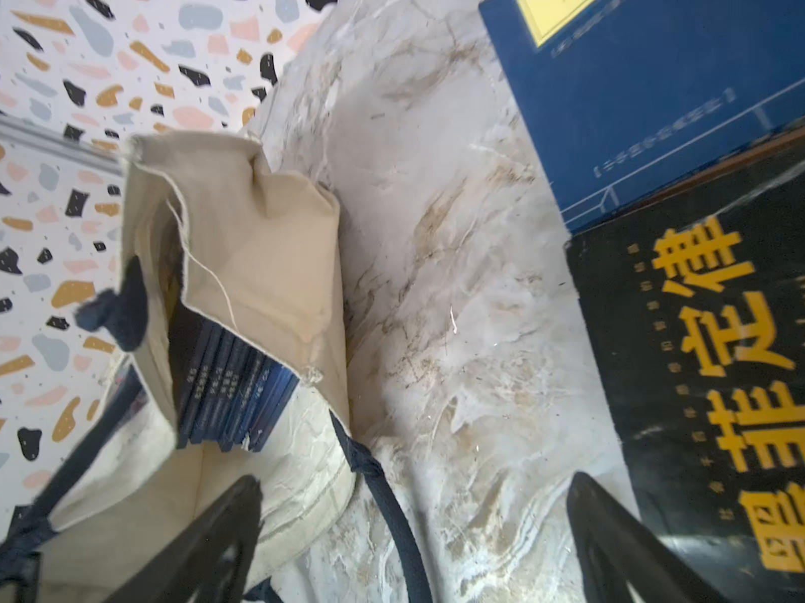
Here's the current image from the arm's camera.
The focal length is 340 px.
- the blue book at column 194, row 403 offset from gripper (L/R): left: 20.8 cm
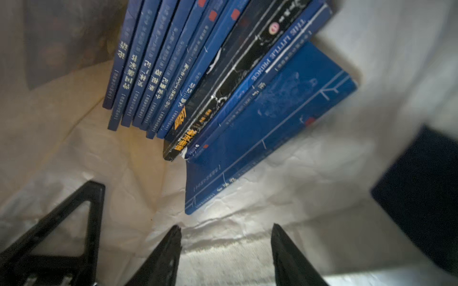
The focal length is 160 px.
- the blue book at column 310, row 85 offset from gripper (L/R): right: 5.6 cm
